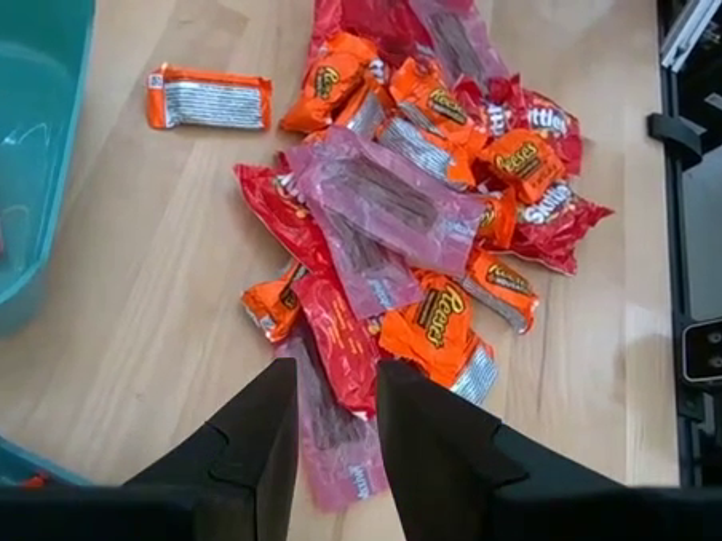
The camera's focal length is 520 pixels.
To drag the orange candy @ (523, 160) away from the pink wrapper @ (366, 184), should I pull it leftward in the picture? -> No.
Suppose the picture is spun 180°: on which side of the orange candy @ (523, 160) does the pink wrapper @ (366, 184) land, left or right? -> Right.
To centre the orange wrapper @ (203, 98) by trimming the frame, which side should I trim, left or right? -> Right.
After a horizontal flip (left swapped with right), which half of the image would the orange wrapper @ (203, 98) be in, left or right? -> Right.
